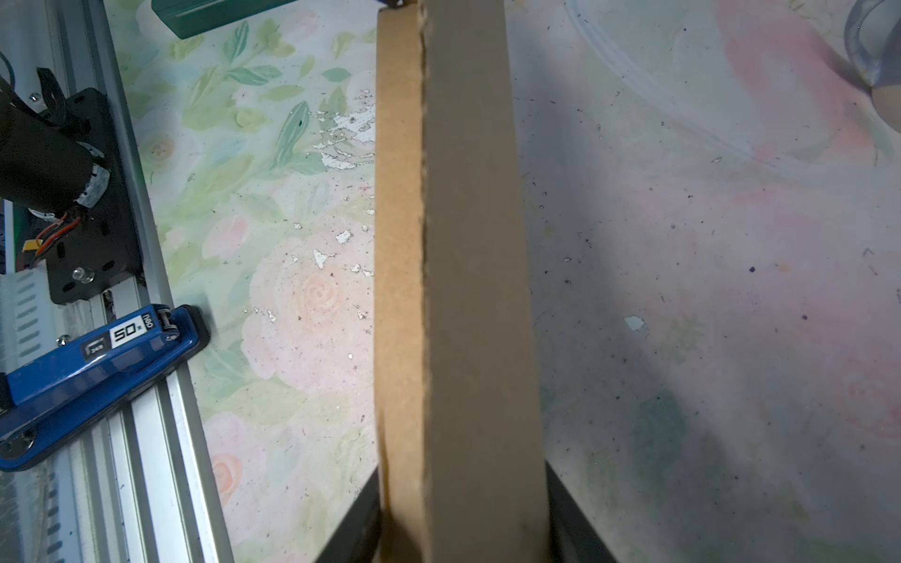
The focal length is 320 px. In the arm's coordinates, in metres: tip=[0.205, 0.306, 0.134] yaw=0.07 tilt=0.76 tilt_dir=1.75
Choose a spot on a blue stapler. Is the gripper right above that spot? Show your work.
Blue stapler: pixel (82, 380)
Spot straight below the gripper: (455, 476)
Error right in the image ≈ -0.254 m
Error up in the image ≈ 0.032 m
Image right, in the arm's axes = (cos(yaw), sin(yaw)) = (cos(0.07), sin(0.07)) = (0.998, 0.070)
Image up, in the arm's axes = (-sin(yaw), cos(yaw)) = (-0.070, 0.998)
Move = error right × image right + error up × image up = -0.254 × (0.998, 0.070) + 0.032 × (-0.070, 0.998) = (-0.256, 0.014) m
New position = tip + move = (0.205, 0.306) + (-0.256, 0.014) = (-0.051, 0.320) m
Distance to move = √((-0.256)² + 0.014²) = 0.256 m
Lined up (within 0.02 m)? 0.256 ≥ 0.02, so no
